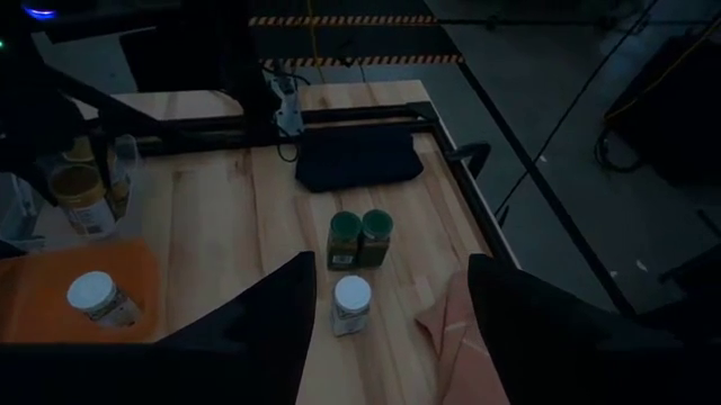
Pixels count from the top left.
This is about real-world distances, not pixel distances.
Between the spot at pixel (633, 151) and the spot at pixel (74, 294), the distance is 2769 mm.
Measured from the camera, the spot at pixel (469, 153) sits behind the spot at pixel (74, 294) by 348 mm.
The estimated distance from the spot at pixel (407, 53) to the spot at pixel (15, 279) is 2588 mm.
